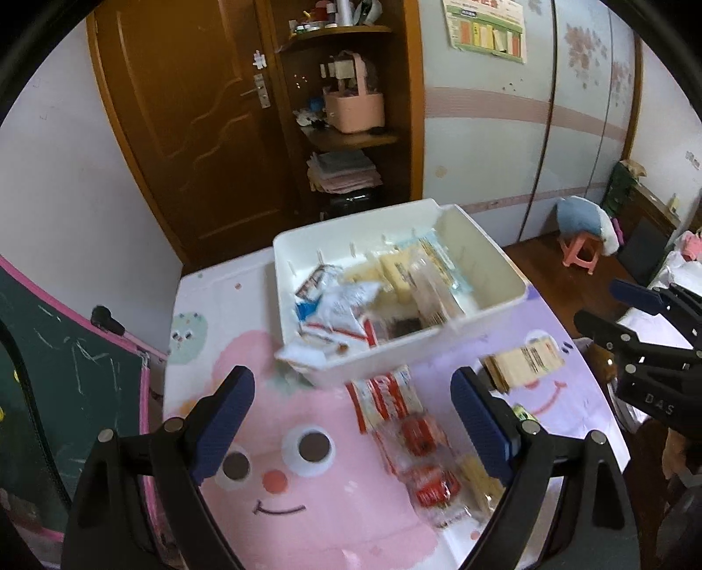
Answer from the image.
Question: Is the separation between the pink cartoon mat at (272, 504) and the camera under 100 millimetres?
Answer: no

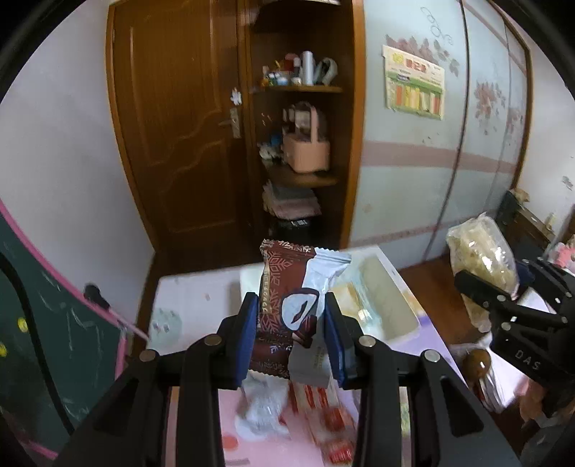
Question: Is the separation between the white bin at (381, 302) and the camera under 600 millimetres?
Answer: yes

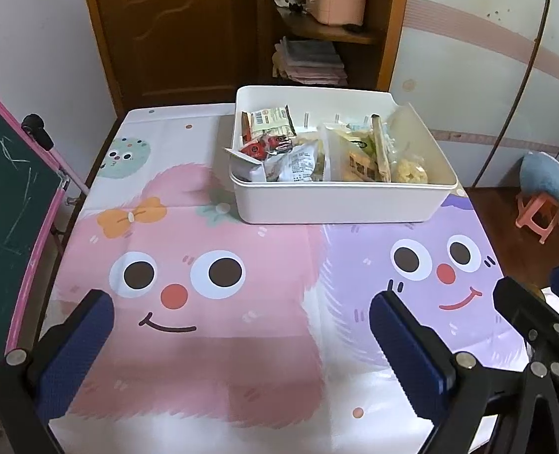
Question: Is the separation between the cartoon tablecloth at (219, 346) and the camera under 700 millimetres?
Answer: yes

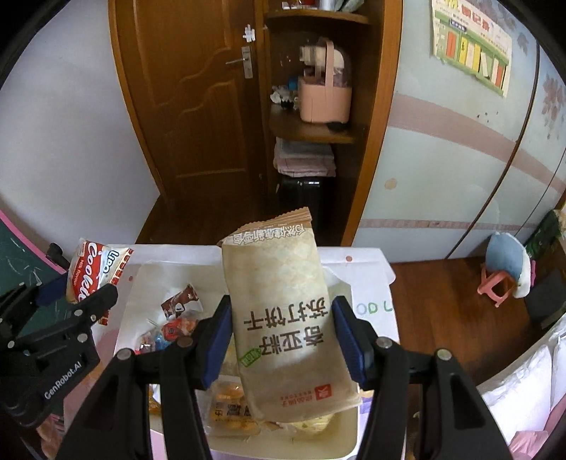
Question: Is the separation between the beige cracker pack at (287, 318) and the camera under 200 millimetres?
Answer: yes

